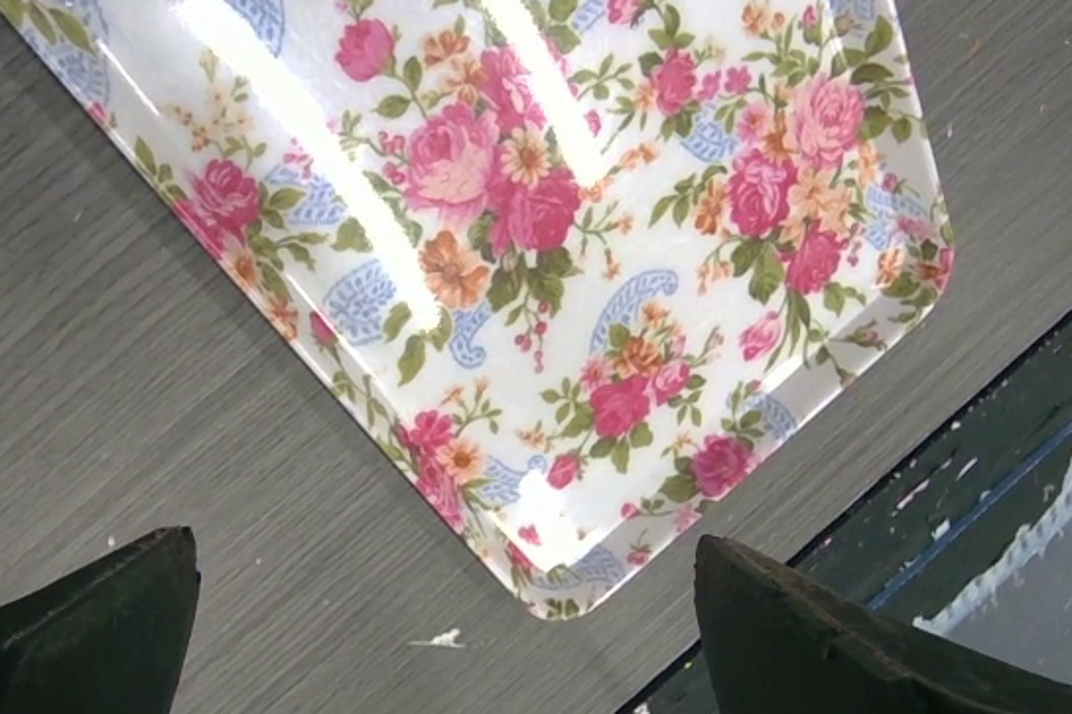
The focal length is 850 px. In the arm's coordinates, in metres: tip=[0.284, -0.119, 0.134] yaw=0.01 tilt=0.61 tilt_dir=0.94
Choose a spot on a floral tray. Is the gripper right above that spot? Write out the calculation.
Floral tray: pixel (552, 182)
Where the gripper would land: (290, 359)
Error right in the image ≈ 0.081 m
Error up in the image ≈ 0.048 m
Image right, in the arm's axes = (cos(yaw), sin(yaw)) = (cos(0.01), sin(0.01)) = (1.000, 0.010)
Image up, in the arm's axes = (-sin(yaw), cos(yaw)) = (-0.010, 1.000)
Move = error right * image right + error up * image up = 0.081 * (1.000, 0.010) + 0.048 * (-0.010, 1.000) = (0.081, 0.049) m
Target = tip + move = (0.284, -0.119) + (0.081, 0.049) = (0.365, -0.070) m
Distance to move = sqrt(0.081^2 + 0.049^2) = 0.095 m
Lined up (within 0.02 m)? 0.095 >= 0.02, so no
